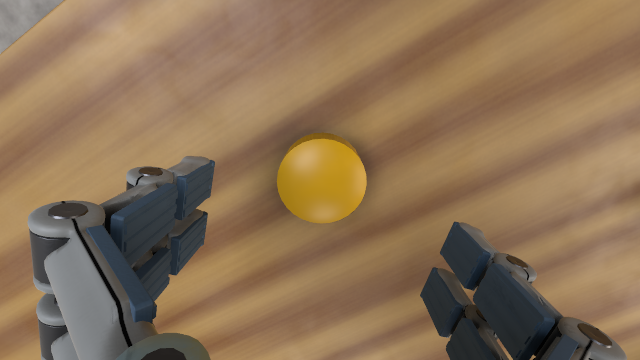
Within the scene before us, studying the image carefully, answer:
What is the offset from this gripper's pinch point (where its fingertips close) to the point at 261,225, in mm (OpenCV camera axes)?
(-46, 7, 65)

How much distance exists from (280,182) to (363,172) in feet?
0.169

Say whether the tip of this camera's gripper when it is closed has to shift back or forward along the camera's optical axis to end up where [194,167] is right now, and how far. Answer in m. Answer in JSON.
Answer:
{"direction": "back", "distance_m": 0.026}

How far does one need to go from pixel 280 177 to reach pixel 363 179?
0.168ft

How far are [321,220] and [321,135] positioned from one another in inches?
2.14

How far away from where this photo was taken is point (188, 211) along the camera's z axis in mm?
118

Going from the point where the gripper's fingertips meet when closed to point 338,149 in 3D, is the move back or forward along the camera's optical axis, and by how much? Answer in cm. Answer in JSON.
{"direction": "forward", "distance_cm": 2.1}

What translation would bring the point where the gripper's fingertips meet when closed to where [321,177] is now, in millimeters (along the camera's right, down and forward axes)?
(-2, -28, 23)

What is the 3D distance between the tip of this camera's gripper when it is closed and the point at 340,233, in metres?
0.069

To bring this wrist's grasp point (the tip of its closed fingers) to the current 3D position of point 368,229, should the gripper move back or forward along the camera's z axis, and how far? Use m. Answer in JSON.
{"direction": "forward", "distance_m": 0.066}

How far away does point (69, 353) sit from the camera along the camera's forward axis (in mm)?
73

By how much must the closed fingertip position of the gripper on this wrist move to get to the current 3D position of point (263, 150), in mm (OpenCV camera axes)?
(-41, -47, 47)

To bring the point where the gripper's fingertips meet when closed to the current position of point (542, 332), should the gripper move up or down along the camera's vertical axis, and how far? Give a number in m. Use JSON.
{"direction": "down", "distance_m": 0.019}

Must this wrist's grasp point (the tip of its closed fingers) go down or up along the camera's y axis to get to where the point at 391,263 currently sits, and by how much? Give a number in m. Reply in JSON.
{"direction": "down", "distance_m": 0.038}

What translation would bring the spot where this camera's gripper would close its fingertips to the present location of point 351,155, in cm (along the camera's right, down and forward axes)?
(1.6, -4.2, 2.3)

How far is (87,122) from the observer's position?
188mm

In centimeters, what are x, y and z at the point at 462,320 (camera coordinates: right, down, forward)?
(5.9, 5.9, 11.8)

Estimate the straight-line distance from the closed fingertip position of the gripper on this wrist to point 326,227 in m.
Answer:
0.066

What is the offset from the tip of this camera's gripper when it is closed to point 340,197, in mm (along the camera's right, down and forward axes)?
(10, -16, 27)

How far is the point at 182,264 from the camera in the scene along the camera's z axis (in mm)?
127
